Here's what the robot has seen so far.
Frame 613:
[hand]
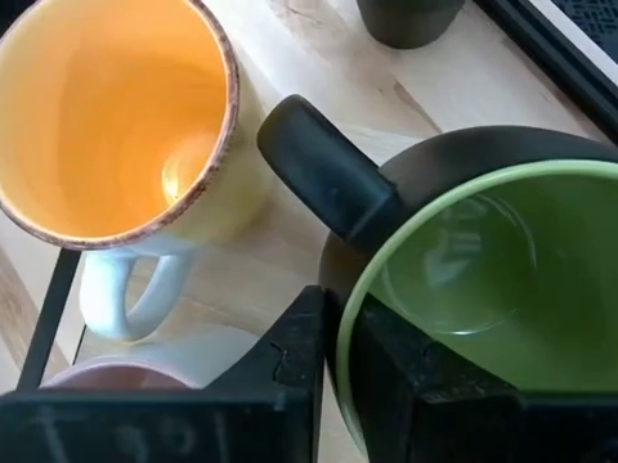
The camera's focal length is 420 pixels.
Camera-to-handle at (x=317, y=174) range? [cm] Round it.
Roughly 10 cm.
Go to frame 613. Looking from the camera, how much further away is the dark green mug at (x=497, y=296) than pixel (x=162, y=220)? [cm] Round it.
Roughly 5 cm.
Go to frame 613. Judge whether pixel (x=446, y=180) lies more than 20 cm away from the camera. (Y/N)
N.
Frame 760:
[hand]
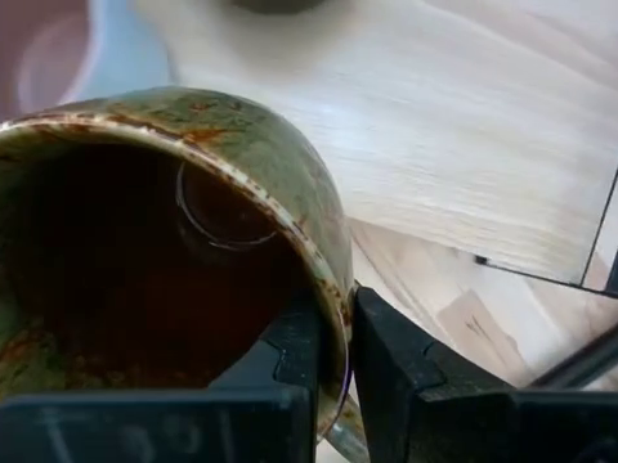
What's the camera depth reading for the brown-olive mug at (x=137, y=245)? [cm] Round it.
Roughly 14 cm.
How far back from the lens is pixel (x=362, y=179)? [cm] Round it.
Roughly 25 cm.
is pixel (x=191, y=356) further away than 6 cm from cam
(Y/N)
Y.
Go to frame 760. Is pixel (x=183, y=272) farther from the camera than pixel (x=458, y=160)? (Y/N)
N.
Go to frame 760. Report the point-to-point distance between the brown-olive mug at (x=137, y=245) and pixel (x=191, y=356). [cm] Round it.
Roughly 4 cm.
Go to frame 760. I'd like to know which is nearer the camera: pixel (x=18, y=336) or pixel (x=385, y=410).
Pixel (x=385, y=410).
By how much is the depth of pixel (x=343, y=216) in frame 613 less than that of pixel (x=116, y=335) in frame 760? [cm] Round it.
3 cm.
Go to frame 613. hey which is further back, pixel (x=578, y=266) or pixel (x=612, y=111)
Pixel (x=612, y=111).
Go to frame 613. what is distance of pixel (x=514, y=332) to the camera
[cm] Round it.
Roughly 16 cm.
